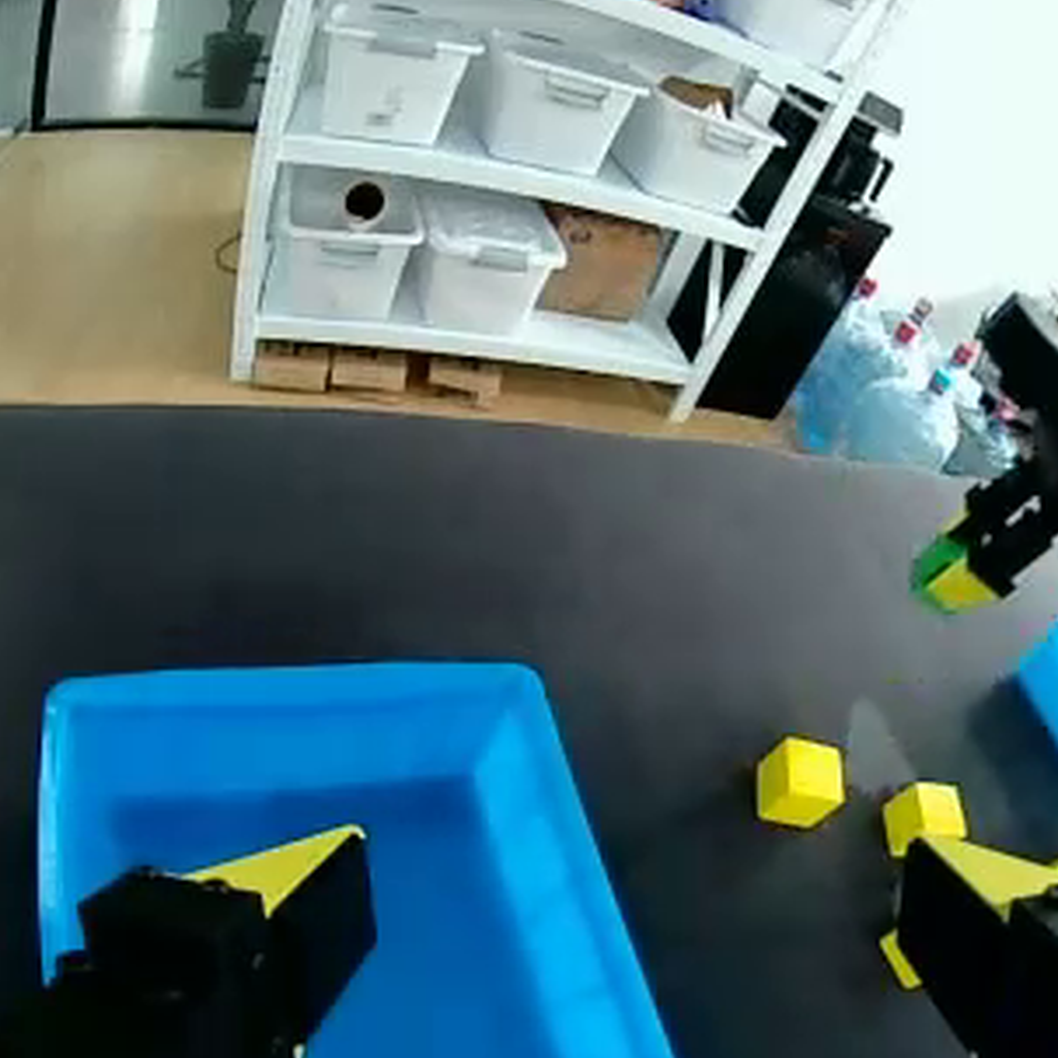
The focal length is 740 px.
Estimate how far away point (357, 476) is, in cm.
37.3
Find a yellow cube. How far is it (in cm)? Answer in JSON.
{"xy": [797, 783], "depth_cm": 31.9}
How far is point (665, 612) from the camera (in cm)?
39.8
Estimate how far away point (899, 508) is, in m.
0.588
